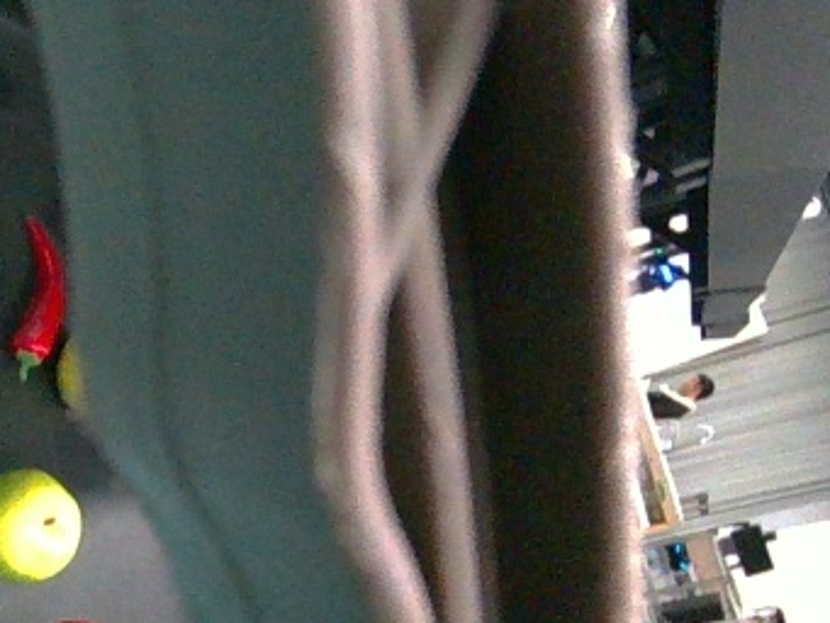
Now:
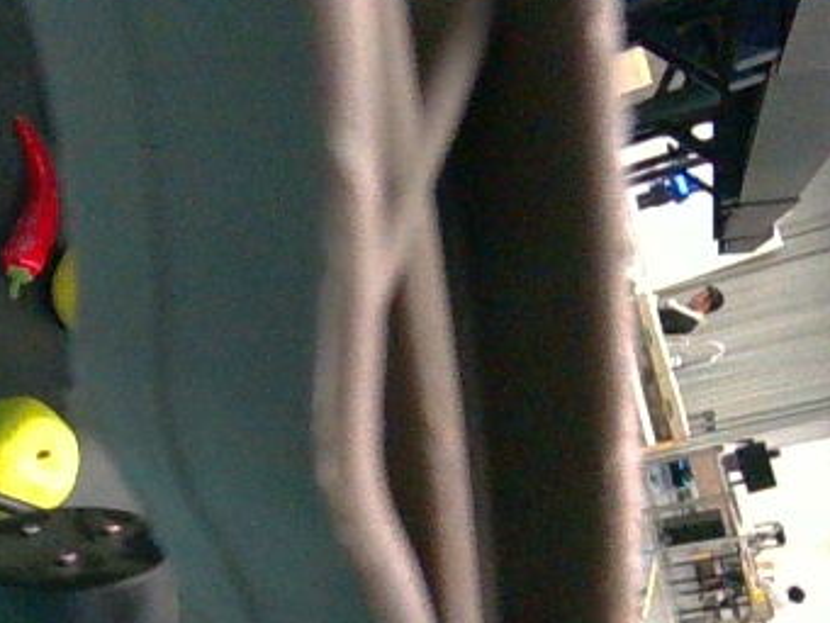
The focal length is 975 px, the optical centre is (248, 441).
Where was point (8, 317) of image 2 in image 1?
[17, 398]
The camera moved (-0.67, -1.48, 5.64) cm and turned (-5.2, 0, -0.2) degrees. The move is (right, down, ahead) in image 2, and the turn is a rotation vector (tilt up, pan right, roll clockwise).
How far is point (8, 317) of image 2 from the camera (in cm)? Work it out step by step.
Match in image 1: (17, 398)
Lens distortion: small
Corrected for the turn = (17, 398) rotated by (5.2, 0, 0.2) degrees = (15, 308)
Shift in y = 308 - 317 = -9 px, too small to triangulate
Depth by eye: about 69.3 cm
